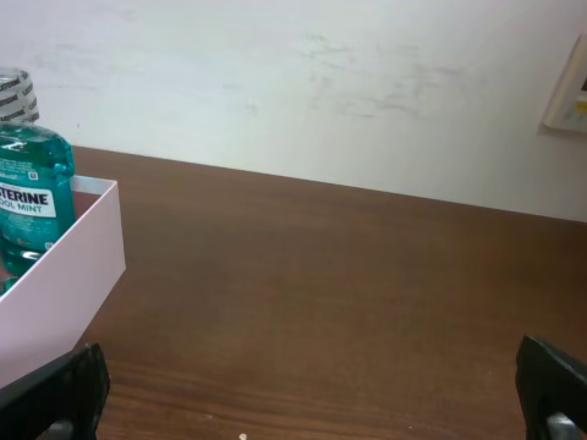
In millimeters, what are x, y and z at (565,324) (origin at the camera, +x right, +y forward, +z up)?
(277, 397, -106)

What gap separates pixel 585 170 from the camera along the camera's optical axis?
0.588 metres

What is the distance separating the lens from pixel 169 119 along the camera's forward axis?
598 mm

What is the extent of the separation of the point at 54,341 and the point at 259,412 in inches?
5.72

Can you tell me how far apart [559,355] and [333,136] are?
534 mm

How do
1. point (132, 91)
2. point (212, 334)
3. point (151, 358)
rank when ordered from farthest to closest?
point (132, 91) → point (212, 334) → point (151, 358)

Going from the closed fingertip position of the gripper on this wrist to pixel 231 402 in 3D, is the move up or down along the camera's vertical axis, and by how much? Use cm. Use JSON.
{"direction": "down", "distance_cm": 9.1}

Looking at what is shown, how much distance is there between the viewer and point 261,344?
0.323m

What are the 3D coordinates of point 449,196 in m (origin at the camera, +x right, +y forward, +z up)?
(0.248, 0.626, 0.038)

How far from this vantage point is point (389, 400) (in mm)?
292

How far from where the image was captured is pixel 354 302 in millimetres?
383

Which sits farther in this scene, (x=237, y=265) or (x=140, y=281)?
(x=237, y=265)

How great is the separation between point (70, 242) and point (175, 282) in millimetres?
122

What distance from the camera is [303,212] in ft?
1.753

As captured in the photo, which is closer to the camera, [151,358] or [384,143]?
[151,358]

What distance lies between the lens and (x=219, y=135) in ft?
1.984

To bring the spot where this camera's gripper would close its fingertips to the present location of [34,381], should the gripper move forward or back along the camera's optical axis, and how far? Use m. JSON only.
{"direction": "back", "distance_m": 0.022}

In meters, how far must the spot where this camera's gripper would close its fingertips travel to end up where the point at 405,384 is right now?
0.246

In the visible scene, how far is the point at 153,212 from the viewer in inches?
18.99

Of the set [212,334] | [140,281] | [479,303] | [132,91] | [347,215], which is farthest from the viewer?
[132,91]

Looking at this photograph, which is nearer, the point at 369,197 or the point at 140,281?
the point at 140,281

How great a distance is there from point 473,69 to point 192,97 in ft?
1.297

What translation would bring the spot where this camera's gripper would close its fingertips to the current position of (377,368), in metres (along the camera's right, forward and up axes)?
(0.067, 0.222, -0.085)

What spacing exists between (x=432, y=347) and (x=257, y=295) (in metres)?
0.163

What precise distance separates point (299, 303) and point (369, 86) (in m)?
0.337

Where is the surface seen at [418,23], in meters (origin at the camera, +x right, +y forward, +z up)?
(0.163, 0.510, 0.255)

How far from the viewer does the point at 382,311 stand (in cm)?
37.8
